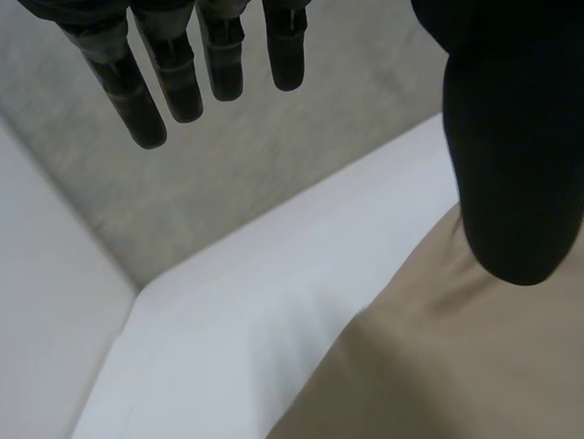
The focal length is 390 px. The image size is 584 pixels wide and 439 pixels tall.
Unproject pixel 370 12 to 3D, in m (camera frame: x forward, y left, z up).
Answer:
(0.660, -0.135, 0.358)

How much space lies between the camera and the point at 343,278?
392 mm

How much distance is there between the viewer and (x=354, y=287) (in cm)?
36.7

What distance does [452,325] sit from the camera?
0.270 m

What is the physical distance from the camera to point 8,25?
0.577m

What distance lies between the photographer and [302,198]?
0.699 m

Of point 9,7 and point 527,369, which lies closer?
point 527,369

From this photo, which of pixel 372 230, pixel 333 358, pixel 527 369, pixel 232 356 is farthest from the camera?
pixel 372 230

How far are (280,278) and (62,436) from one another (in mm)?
279

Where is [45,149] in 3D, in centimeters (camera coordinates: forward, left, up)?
(63.5, 40.6, 11.6)

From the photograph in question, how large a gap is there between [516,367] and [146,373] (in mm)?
367

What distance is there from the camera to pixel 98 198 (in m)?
0.672

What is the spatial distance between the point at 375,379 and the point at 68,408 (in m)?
0.356

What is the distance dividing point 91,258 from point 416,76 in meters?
0.656

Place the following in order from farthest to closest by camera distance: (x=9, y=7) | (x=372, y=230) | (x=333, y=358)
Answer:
(x=9, y=7) > (x=372, y=230) > (x=333, y=358)

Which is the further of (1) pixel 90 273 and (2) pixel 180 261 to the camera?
(2) pixel 180 261

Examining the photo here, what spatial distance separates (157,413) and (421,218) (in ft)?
1.067

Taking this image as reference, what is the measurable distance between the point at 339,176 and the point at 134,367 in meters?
0.444

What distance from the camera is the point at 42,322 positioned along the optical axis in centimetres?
47.0

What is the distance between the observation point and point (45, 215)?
0.598m

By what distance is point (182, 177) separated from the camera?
686mm

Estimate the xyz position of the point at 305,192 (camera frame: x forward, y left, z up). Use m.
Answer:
(0.719, -0.025, 0.050)

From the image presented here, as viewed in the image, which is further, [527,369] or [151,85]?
[151,85]
